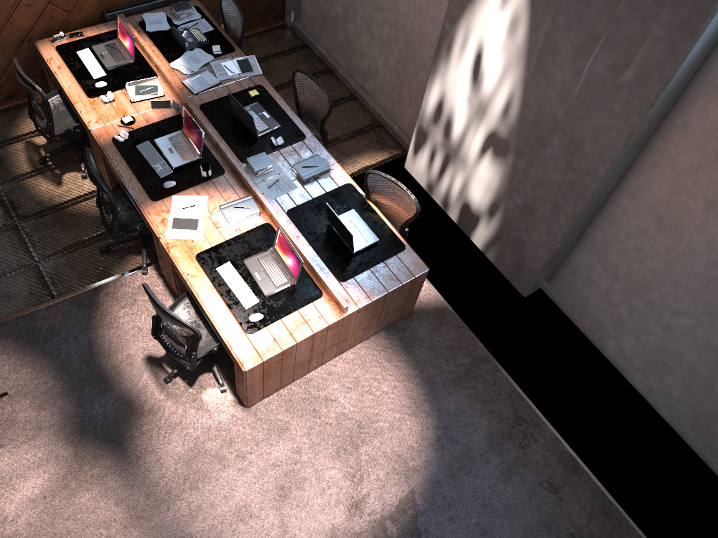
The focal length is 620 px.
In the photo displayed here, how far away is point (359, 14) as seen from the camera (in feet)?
21.9

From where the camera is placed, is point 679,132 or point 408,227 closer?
point 679,132

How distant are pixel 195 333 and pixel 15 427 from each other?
1.72 meters

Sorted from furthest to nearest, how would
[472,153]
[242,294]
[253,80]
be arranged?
[253,80] > [472,153] > [242,294]

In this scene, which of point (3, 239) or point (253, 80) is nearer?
point (3, 239)

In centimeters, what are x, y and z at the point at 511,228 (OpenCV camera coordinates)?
(137, -36, 559)

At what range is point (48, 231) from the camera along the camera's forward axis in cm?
575

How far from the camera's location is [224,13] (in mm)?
6571

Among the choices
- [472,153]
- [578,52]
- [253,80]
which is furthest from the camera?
[253,80]

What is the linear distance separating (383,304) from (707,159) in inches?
100

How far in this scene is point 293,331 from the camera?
4670mm

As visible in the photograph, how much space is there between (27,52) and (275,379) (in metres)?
4.24

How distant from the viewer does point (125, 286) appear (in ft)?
18.1

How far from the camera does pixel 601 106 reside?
4.25 metres

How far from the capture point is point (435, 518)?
475cm

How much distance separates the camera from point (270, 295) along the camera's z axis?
4795 millimetres

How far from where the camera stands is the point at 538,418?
533cm

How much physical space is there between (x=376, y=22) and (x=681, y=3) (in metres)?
3.55

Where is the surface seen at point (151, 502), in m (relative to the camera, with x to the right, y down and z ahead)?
(-1.52, 1.71, 4.56)

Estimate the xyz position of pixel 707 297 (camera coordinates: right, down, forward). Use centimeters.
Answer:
(258, 21, 459)

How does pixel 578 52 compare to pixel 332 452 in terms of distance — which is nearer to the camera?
pixel 578 52

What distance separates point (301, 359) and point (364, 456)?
93cm

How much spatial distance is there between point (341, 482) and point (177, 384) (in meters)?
1.55
